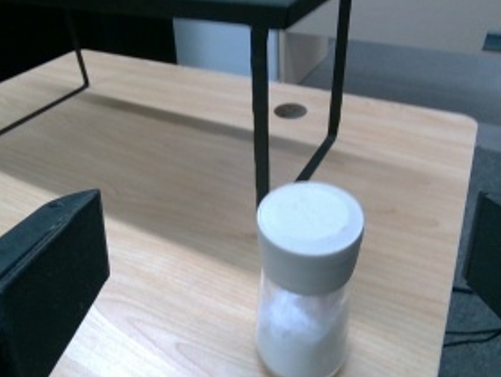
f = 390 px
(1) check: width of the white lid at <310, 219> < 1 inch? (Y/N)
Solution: N
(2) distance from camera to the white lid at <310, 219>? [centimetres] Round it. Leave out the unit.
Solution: 20
